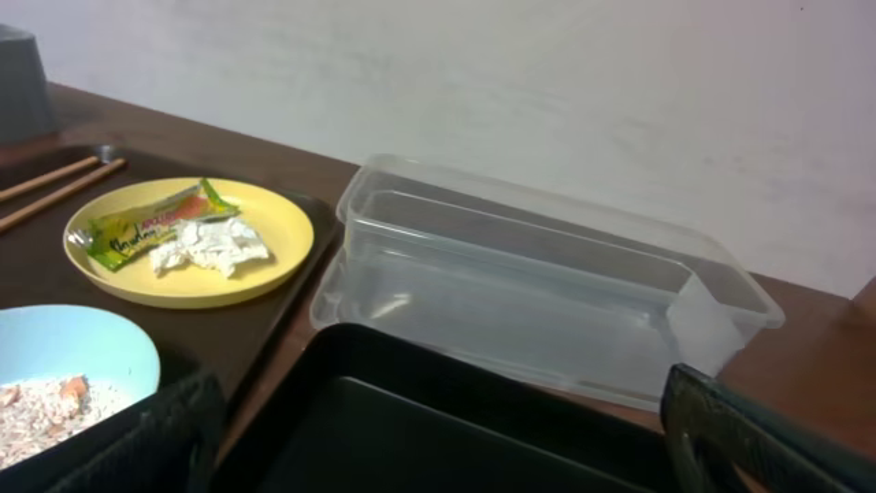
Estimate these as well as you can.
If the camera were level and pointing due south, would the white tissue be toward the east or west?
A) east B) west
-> A) east
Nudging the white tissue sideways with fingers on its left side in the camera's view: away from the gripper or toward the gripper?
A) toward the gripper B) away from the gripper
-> A) toward the gripper
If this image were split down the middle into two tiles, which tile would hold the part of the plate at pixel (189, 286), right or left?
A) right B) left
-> B) left
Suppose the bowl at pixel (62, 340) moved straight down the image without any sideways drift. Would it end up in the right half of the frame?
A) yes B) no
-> B) no
